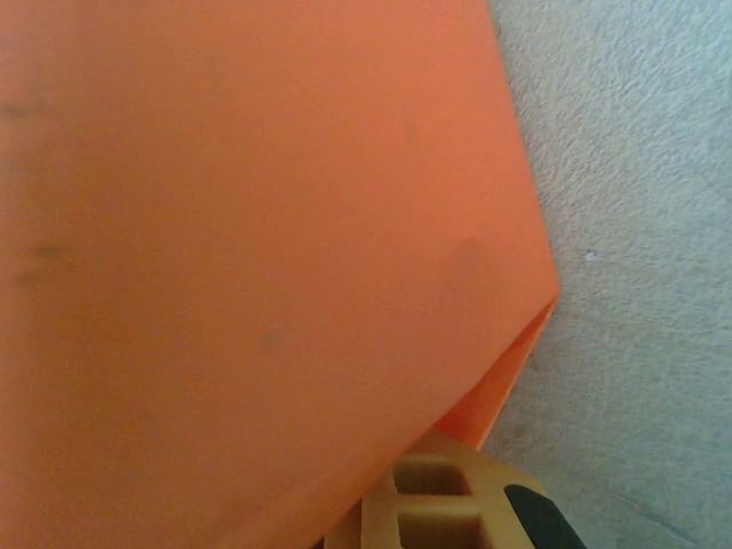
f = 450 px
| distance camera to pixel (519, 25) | 70 millimetres |
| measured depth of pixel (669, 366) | 65 millimetres |
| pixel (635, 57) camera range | 61 millimetres |
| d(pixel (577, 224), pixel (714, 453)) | 37 millimetres |
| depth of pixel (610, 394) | 71 millimetres |
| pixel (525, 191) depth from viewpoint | 69 millimetres |
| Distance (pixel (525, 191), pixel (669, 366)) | 33 millimetres |
